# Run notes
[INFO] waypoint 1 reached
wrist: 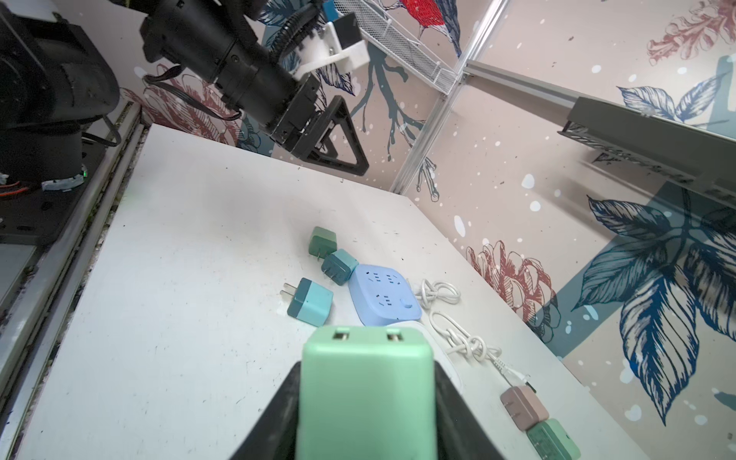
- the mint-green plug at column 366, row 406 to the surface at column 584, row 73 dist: 30.9 in
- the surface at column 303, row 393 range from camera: 2.9 in
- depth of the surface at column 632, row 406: 17.9 in
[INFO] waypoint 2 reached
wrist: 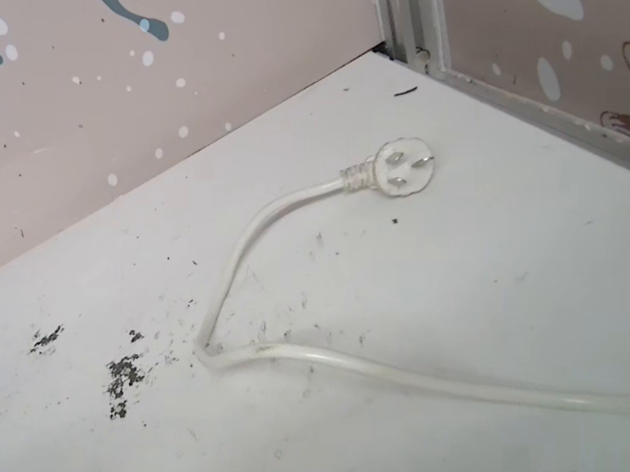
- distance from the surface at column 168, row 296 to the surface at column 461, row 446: 7.9 in
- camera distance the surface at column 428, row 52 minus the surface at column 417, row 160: 8.1 in
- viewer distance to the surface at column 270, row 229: 15.0 in
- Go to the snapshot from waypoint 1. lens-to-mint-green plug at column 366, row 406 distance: 2.8 in
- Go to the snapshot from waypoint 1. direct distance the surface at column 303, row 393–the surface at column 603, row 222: 26.4 in
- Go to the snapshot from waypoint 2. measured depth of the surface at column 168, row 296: 14.1 in
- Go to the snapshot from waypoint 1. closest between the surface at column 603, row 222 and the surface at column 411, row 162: The surface at column 603, row 222
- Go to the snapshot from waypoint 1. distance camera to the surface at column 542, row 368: 18.4 in
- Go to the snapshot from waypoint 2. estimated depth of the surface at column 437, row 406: 10.0 in
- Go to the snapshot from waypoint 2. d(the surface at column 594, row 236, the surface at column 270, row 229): 6.8 in
